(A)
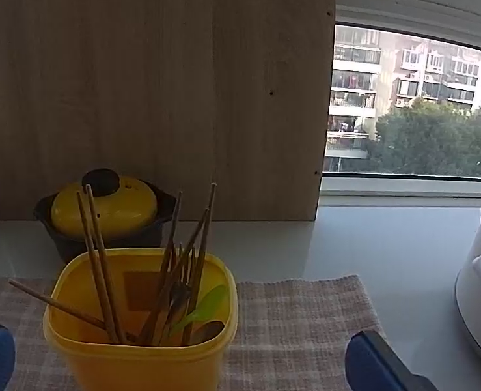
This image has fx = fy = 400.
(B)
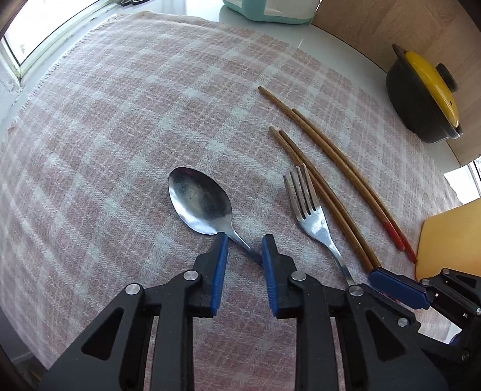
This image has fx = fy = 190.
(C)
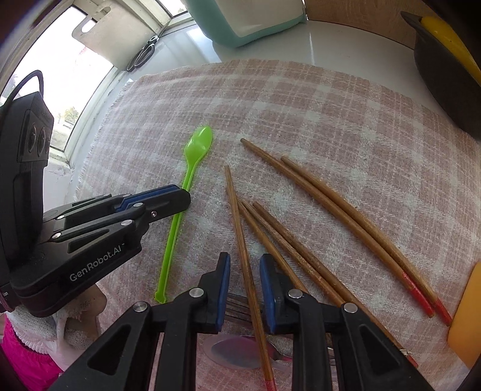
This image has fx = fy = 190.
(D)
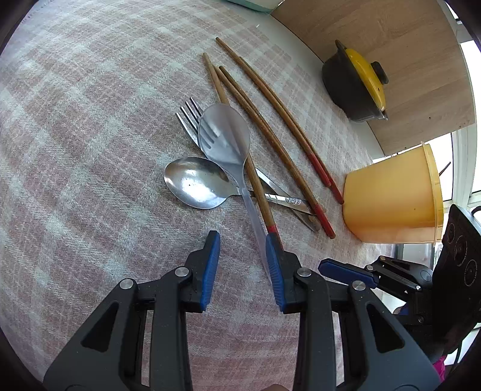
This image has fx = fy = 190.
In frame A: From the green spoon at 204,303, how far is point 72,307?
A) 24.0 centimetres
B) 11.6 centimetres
B)
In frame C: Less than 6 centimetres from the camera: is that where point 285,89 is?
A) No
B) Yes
A)
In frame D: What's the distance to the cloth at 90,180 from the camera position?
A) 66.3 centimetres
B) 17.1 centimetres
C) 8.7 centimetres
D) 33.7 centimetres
C)
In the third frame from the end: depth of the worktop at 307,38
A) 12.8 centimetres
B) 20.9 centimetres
B)
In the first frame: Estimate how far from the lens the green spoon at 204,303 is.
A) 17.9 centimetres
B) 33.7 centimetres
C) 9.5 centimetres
B)
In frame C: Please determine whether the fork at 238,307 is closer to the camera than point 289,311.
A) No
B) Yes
A)
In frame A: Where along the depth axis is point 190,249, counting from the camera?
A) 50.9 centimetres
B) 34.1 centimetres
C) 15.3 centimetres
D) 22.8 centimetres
B)
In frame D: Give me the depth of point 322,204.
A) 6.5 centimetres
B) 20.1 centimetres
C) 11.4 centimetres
B)
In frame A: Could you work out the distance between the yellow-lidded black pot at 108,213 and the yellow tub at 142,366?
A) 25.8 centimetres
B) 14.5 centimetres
A)
